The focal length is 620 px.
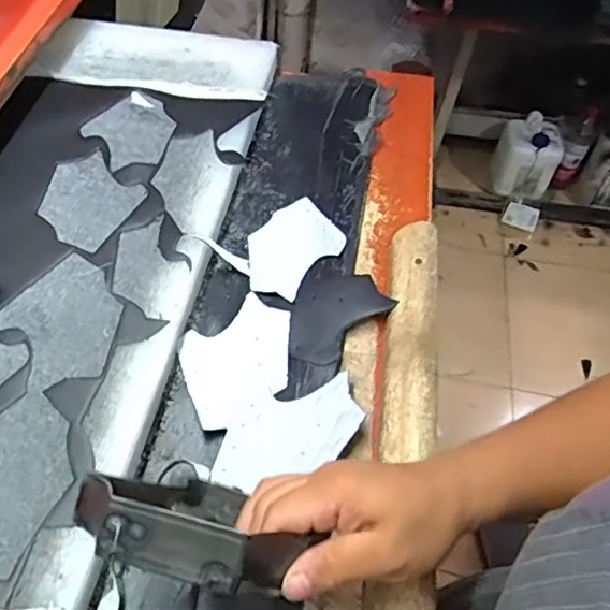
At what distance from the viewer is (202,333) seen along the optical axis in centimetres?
57.4

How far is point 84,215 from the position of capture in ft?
1.990

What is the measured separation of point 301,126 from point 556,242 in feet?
4.946

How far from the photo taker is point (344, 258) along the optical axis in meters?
0.613

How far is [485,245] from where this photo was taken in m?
2.031

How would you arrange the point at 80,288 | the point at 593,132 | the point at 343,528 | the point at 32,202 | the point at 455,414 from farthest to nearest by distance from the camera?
1. the point at 593,132
2. the point at 455,414
3. the point at 32,202
4. the point at 80,288
5. the point at 343,528

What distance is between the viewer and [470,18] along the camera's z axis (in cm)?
154.8

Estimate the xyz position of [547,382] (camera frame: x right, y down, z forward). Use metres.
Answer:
(0.647, 0.206, 1.731)

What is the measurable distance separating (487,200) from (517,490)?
6.175 ft

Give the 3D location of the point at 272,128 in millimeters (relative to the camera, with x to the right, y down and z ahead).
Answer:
(-42, -223, 769)

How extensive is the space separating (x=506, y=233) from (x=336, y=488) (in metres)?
1.871

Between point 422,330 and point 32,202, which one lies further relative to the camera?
point 32,202

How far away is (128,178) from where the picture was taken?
0.644 meters

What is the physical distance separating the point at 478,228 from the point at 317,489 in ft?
6.096

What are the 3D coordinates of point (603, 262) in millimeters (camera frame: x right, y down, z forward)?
(899, -133, 1956)

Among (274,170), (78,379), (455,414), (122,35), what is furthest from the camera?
(455,414)

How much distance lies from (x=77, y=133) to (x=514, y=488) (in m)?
0.580

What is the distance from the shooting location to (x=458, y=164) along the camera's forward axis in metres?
2.233

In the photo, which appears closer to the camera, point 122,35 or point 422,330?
point 422,330

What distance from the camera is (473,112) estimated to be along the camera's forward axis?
2.114 metres

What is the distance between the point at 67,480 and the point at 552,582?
1.090 feet

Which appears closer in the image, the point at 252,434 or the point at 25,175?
the point at 252,434

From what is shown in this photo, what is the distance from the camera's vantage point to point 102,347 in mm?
518
